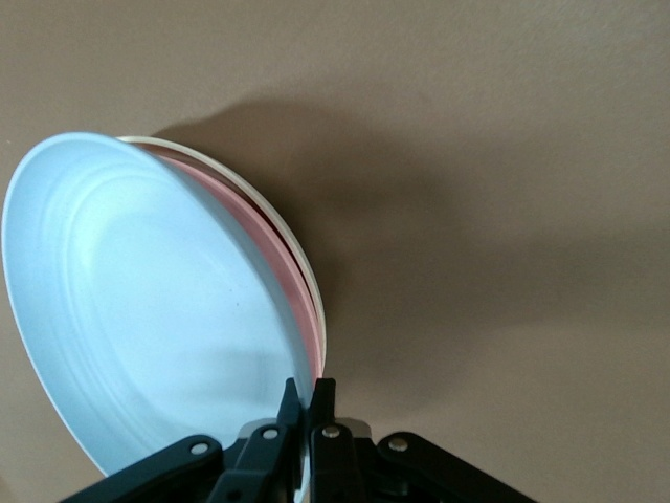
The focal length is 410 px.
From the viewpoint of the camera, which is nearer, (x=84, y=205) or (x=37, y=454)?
(x=84, y=205)

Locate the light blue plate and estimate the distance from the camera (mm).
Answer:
(137,304), 213 mm

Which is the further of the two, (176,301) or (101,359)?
(101,359)

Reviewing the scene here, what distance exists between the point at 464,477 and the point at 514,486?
0.15m

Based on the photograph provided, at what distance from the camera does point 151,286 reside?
0.20m

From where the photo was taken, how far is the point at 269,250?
0.572 feet

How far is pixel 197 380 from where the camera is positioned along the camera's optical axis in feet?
0.70

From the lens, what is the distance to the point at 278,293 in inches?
5.75

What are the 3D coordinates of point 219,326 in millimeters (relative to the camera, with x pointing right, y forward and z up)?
(-58, 197, -36)

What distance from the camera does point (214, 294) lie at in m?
0.19

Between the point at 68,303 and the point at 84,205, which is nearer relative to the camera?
the point at 84,205

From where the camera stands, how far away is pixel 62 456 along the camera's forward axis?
1.133ft

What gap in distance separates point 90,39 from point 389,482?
0.831 feet

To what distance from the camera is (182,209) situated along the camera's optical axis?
17.7 cm

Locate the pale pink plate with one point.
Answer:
(281, 265)

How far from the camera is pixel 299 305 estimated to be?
17.7 centimetres

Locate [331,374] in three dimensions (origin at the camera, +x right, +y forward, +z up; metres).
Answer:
(-0.004, 0.225, -0.067)

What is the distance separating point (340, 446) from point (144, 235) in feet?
0.47

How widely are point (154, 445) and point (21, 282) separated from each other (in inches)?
4.45
